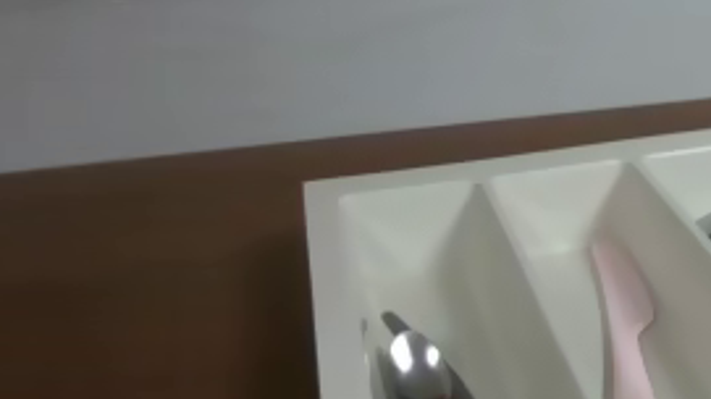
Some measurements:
more distant: the surface at <59, 150> or the surface at <166, 355>: the surface at <59, 150>
the surface at <594, 318> camera range: 40.2cm
estimated depth of the surface at <6, 353>: 43.6cm
farther target (the surface at <166, 93>, the surface at <19, 305>): the surface at <166, 93>
